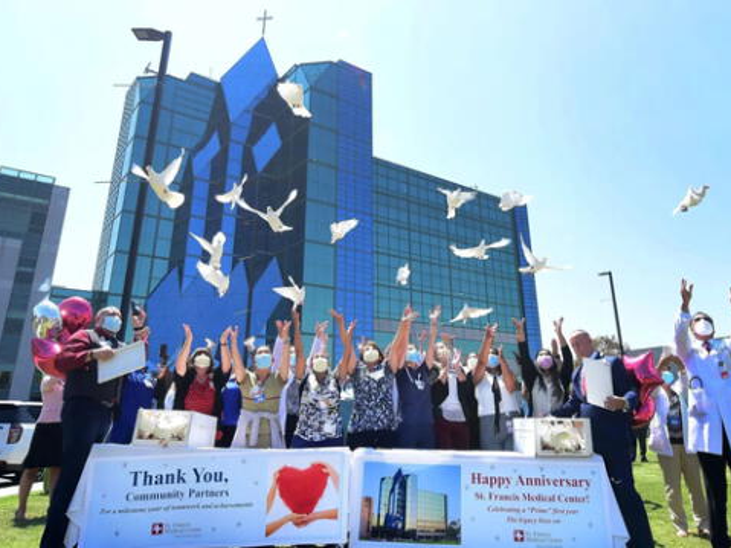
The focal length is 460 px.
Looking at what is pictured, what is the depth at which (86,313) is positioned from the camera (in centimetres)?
444

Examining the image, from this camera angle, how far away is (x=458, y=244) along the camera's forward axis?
52.8 metres

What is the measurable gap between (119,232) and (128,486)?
36.0 meters

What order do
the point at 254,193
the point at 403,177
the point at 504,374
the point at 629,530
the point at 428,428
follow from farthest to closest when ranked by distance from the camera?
the point at 403,177, the point at 254,193, the point at 504,374, the point at 428,428, the point at 629,530

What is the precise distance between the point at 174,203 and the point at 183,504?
403 centimetres

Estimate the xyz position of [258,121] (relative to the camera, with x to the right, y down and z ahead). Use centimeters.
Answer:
(-928, -1332, 4066)

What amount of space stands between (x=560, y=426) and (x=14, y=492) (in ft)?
34.8

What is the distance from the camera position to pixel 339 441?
460cm

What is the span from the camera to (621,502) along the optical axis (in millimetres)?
3672

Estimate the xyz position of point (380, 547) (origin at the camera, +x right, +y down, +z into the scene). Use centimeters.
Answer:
(13, 219, 370)

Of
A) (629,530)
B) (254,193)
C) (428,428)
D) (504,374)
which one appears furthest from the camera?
(254,193)

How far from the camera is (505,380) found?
599 centimetres

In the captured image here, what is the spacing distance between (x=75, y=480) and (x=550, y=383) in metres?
4.72

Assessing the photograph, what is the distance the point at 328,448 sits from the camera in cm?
422

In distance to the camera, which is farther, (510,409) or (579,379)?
(510,409)

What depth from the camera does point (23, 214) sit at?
35273mm

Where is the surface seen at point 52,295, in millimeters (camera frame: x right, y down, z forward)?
(-22396, 1525, 33895)

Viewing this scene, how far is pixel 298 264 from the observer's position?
33956 millimetres

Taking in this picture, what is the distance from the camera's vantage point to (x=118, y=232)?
1400 inches

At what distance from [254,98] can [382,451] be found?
41675 mm

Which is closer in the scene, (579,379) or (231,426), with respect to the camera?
(579,379)

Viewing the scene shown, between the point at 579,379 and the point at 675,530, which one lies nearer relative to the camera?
the point at 579,379

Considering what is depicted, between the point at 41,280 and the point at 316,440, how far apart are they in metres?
38.3
